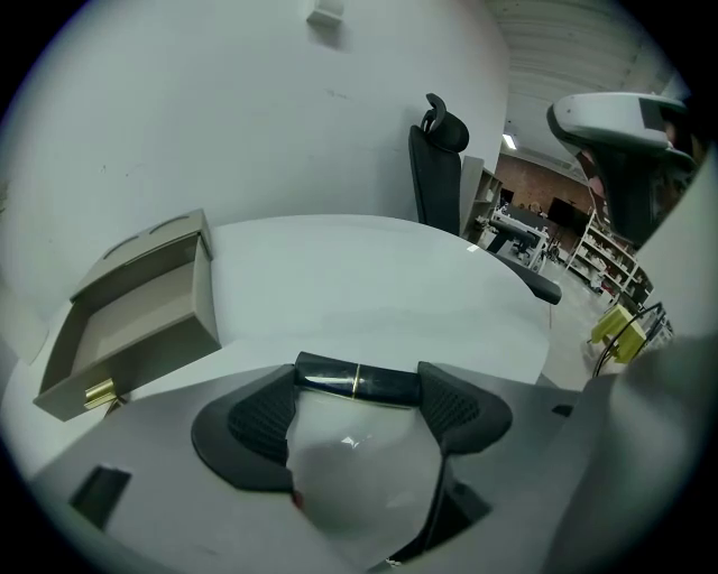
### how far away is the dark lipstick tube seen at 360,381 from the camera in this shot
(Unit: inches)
3.2 inches

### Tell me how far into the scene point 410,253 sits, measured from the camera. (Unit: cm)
25.7 centimetres

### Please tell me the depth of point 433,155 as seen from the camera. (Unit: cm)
47.2 centimetres

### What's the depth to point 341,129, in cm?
38.7 centimetres

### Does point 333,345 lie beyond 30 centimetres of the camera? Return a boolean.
false

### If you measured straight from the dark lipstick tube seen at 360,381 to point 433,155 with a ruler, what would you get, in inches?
27.0 inches

